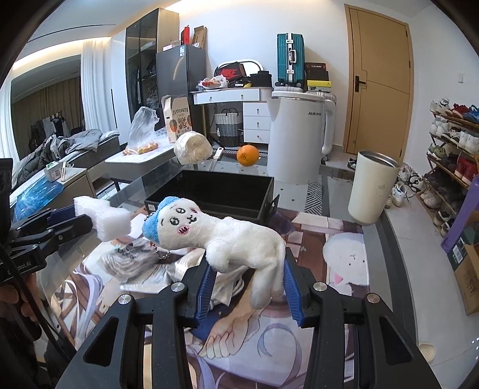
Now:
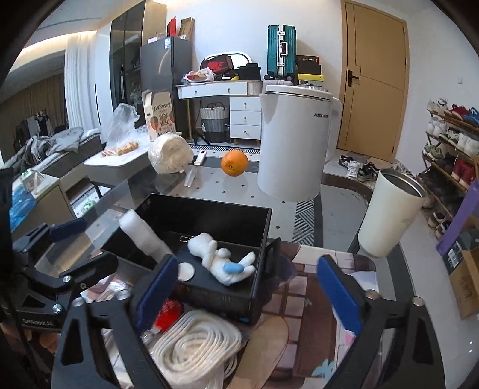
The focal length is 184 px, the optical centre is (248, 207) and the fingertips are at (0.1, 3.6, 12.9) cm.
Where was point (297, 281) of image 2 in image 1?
[294, 234]
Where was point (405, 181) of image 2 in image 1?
[382, 159]
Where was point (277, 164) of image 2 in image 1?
[281, 155]
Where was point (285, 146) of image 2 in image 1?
[286, 139]
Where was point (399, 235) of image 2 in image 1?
[380, 202]
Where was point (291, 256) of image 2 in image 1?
[290, 218]
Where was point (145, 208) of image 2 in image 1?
[178, 179]
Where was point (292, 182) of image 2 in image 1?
[294, 169]
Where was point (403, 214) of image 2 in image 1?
[379, 182]
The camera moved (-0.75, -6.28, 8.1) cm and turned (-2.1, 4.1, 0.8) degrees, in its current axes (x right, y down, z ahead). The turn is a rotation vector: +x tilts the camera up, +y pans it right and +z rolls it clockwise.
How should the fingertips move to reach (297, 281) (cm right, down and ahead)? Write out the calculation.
Same point in image 1: (294, 234)
Lens distortion: too large to triangulate
Depth by eye ≈ 21.8 cm
Right of the camera ≈ 6.3 cm
Down from the camera ≈ 9.5 cm
Offset = (right, down, depth) - fingertips = (6.3, 9.5, 21.8) - (0.1, 3.6, 12.9) = (6.2, 5.9, 8.9) cm
Between the fingers? no
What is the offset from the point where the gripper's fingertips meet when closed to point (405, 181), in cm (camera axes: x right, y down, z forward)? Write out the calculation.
Same point in image 1: (382, 159)
Lens distortion: too large to triangulate
Depth by eye ≈ 20.7 cm
Right of the camera ≈ 24.6 cm
Down from the camera ≈ -4.1 cm
Offset = (right, down, depth) - fingertips = (24.6, -4.1, 20.7) - (0.1, 3.6, 12.9) = (24.5, -7.7, 7.8) cm
Between the fingers? no
